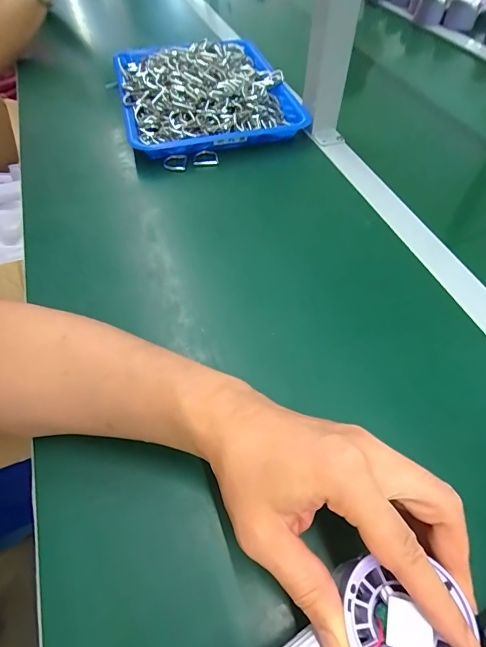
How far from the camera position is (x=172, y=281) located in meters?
0.38

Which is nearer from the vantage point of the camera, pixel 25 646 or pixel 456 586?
pixel 456 586

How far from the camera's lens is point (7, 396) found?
0.805 feet

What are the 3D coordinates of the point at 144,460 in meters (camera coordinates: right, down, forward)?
(-0.072, 0.101, 0.277)

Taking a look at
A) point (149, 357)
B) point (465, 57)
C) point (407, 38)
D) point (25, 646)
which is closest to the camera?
point (149, 357)

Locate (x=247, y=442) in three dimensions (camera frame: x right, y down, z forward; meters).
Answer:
(0.002, 0.066, 0.210)

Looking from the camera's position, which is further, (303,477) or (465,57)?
(465,57)

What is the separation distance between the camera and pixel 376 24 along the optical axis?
0.98 m

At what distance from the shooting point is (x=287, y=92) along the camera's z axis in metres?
0.57

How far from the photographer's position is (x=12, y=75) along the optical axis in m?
0.69

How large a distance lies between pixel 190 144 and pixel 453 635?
52.4 centimetres

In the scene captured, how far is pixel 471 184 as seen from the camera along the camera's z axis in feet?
2.63

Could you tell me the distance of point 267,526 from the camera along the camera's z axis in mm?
187

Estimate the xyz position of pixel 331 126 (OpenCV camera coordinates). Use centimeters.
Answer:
(12.5, -27.8, 53.6)

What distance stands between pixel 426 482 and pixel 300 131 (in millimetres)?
473

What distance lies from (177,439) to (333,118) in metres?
0.49

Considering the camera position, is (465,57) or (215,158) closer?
(215,158)

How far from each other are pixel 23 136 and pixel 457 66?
85.4 cm

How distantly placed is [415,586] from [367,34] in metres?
1.27

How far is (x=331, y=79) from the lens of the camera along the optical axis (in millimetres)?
487

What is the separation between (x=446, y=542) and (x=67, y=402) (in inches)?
9.15

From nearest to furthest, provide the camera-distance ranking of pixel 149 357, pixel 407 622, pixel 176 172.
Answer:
1. pixel 407 622
2. pixel 149 357
3. pixel 176 172

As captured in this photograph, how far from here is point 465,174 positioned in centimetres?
80.5
